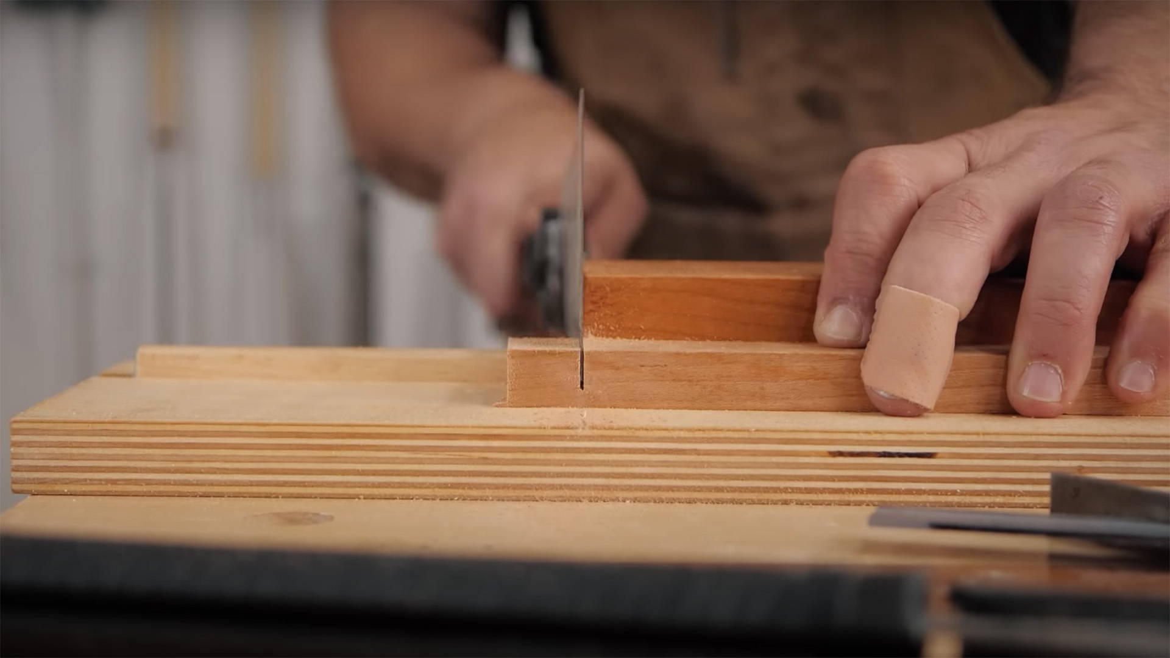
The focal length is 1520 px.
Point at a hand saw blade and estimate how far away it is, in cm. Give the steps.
Pixel: (574, 237)
Edge pixels: (579, 384), (582, 89)
Size in the image = √((582 − 579)² + (384 − 89)²) = 295 px
Real size ≈ 8.7 cm
Depth = focal length × real size / size in the image = 1520 × 8.7 / 295 = 44.8 cm
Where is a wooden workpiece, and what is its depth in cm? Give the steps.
Pixel: (770, 302)
Edge pixels: (583, 302), (1121, 312)
Size in the image = √((1121 − 583)² + (312 − 302)²) = 538 px
Real size ≈ 13.3 cm
Depth = focal length × real size / size in the image = 1520 × 13.3 / 538 = 37.6 cm
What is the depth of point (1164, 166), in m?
0.37
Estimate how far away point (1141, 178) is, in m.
0.36
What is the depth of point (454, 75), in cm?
64.5
